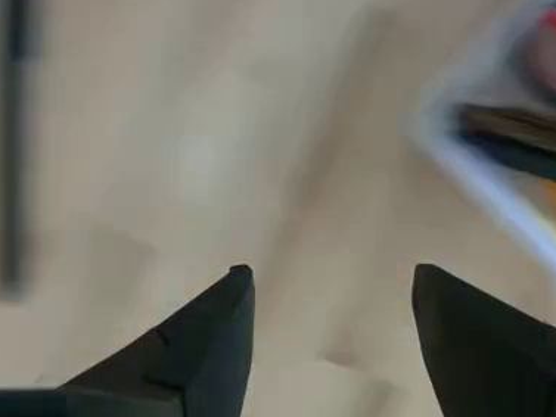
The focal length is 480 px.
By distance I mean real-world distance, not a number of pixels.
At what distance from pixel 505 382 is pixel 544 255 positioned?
0.490ft

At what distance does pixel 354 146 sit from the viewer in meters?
0.172

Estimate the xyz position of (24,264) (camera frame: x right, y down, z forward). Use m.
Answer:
(-0.084, 0.019, 0.162)

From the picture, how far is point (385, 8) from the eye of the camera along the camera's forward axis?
0.554 feet

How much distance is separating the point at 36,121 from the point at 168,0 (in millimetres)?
59

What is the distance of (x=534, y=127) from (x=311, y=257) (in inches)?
3.72

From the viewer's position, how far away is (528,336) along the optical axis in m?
0.072

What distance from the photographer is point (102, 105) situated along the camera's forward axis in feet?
0.528

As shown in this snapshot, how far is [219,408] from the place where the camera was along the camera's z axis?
74 mm

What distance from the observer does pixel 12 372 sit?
16.5 cm

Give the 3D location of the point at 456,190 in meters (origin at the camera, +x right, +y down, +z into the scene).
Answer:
(0.068, -0.007, 0.180)

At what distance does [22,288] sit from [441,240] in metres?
0.149

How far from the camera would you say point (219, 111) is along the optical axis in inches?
6.51

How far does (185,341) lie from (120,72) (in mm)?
117

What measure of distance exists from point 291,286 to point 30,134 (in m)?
0.101

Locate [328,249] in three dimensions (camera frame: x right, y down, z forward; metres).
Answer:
(0.018, 0.015, 0.174)

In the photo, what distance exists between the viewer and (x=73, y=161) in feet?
0.529

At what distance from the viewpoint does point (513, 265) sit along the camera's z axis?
19.5cm
